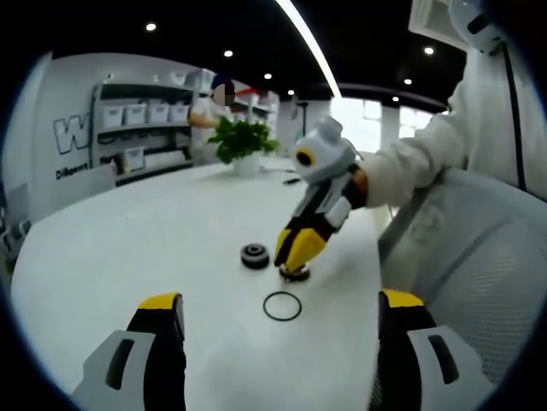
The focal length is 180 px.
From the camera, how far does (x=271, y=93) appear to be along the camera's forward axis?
408.9 centimetres

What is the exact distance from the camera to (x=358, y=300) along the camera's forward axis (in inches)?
7.50

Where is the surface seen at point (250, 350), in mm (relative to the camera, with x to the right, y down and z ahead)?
(-25, 131, 132)

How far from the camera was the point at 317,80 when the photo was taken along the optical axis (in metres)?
3.801

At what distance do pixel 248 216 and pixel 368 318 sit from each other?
0.337 meters

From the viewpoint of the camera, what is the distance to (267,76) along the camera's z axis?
351.4 cm

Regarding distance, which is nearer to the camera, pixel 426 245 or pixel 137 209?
pixel 426 245

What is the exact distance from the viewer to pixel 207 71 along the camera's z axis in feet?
6.812

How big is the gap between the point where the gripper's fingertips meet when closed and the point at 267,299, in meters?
0.097

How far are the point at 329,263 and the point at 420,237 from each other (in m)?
0.175

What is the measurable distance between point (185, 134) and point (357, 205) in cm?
297.3

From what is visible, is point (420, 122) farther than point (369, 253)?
Yes

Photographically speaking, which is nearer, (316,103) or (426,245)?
(426,245)

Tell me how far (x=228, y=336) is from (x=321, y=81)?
520.7 cm

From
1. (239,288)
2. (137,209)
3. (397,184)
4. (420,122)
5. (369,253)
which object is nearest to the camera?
(239,288)

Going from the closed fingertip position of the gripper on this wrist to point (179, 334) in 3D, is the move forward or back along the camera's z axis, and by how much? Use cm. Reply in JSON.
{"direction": "back", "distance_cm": 5.1}

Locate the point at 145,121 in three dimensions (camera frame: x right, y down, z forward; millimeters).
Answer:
(-1600, -1081, 1573)

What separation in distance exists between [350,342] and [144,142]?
2.980m

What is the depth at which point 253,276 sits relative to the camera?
23.5 centimetres

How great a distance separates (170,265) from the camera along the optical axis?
0.781 feet

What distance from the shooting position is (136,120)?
4.664 ft

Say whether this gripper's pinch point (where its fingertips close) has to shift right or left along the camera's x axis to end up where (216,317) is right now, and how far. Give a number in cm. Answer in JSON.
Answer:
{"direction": "left", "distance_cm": 7.0}

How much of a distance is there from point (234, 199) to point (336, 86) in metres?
4.496

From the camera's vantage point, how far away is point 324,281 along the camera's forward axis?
229 millimetres

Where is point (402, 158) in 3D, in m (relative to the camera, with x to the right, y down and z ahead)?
(0.199, -0.083, 0.233)

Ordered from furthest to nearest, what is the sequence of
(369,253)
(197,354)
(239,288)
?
(369,253), (239,288), (197,354)

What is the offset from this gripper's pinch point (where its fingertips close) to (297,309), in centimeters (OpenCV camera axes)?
(1.8, 5.3, 6.8)
